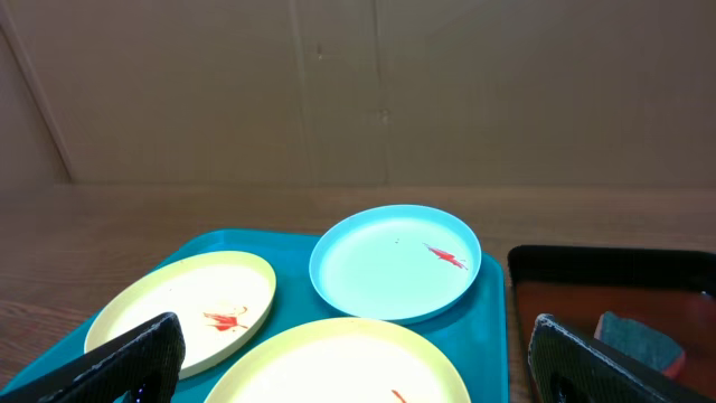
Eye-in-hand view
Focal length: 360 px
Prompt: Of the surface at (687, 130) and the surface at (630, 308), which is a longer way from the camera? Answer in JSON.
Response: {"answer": "surface at (687, 130)"}

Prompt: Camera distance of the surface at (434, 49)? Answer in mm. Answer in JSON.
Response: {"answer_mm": 544}

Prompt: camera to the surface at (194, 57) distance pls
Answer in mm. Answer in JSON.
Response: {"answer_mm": 671}

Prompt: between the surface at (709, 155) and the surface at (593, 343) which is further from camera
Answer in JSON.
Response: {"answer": "surface at (709, 155)"}

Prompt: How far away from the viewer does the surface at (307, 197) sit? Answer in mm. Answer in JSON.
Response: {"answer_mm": 650}

